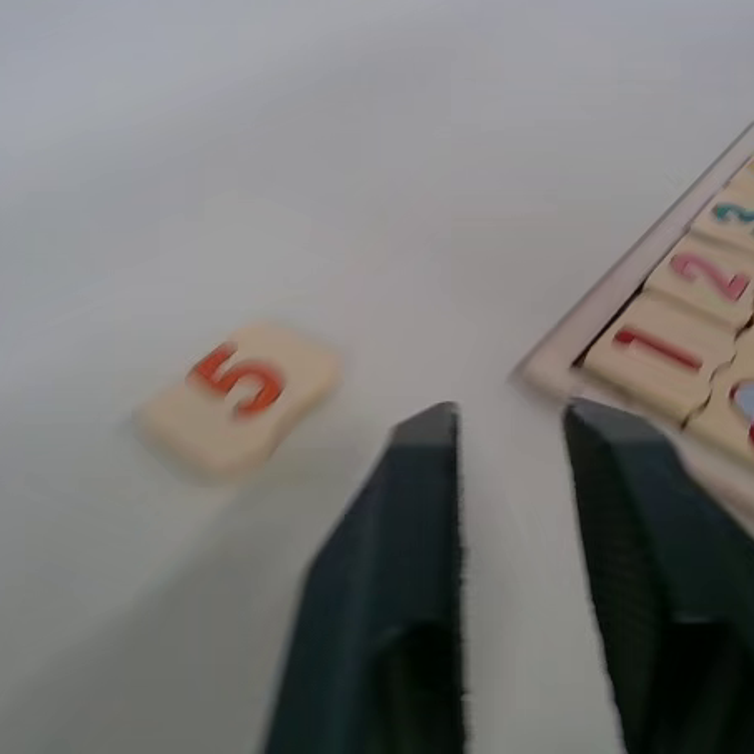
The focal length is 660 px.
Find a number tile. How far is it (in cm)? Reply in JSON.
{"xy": [704, 275], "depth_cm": 18.2}
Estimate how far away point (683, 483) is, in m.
0.074
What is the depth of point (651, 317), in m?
0.167
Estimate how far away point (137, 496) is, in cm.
11.7
